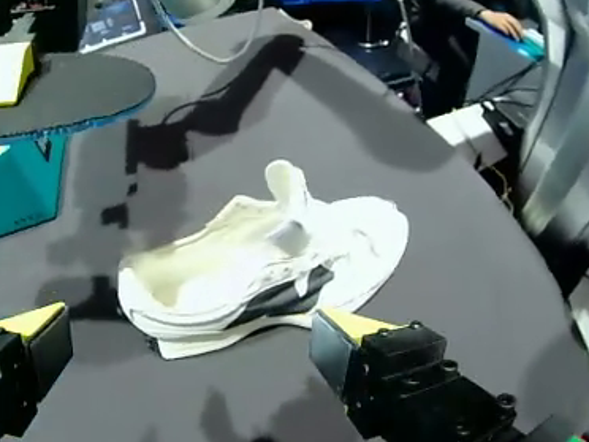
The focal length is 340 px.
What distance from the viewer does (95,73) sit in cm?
14.8

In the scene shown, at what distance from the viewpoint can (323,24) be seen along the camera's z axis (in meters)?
2.554

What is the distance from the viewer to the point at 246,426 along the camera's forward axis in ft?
0.869

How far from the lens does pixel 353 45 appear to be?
7.644ft

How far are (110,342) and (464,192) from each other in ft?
1.596

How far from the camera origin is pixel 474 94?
1165 millimetres

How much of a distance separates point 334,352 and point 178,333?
19.7cm

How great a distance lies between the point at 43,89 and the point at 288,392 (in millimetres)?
308

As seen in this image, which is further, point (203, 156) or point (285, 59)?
point (285, 59)

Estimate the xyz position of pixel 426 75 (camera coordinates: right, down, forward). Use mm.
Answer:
(757, -740, 1596)

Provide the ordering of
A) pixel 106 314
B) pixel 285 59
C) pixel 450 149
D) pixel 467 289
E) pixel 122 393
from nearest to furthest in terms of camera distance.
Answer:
pixel 122 393 → pixel 106 314 → pixel 467 289 → pixel 450 149 → pixel 285 59

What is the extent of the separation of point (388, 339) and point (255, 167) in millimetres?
398

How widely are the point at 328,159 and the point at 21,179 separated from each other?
1.381 ft

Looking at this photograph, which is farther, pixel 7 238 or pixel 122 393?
pixel 7 238

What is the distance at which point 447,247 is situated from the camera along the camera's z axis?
1.268 feet

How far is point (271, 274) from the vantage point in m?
0.245

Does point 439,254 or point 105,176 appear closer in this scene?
point 439,254

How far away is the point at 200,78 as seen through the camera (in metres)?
0.612

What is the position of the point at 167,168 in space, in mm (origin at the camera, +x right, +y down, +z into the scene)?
(-183, -75, 455)

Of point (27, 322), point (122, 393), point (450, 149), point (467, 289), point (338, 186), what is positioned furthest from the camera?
point (450, 149)

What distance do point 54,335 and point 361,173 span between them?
425mm

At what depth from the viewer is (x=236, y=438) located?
0.845ft

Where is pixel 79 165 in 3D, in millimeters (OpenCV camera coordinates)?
(-343, -87, 457)
